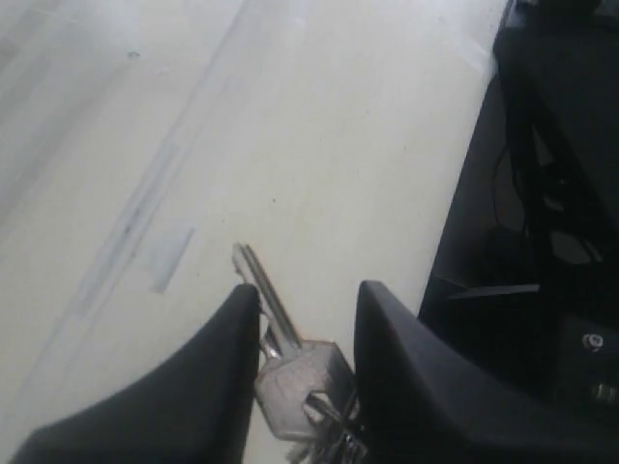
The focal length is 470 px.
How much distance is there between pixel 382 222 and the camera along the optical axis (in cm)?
28.8

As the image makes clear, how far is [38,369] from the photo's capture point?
0.26 metres

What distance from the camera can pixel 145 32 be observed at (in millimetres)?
364

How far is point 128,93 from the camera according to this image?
34.0 cm

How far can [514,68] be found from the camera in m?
0.33

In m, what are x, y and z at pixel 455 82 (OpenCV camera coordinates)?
(0.102, -0.088, 0.330)

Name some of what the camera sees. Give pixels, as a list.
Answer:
- keys (299,378)

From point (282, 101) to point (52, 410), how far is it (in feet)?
0.75

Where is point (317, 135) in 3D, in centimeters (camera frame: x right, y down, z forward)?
(0.7, -5.0, 31.9)

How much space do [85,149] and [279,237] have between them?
5.77 inches

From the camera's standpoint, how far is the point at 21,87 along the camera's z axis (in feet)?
1.12

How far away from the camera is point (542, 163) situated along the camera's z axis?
1.014ft

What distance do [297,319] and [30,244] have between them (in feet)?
0.56

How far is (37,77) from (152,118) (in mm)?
93

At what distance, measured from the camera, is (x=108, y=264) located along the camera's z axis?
285 millimetres
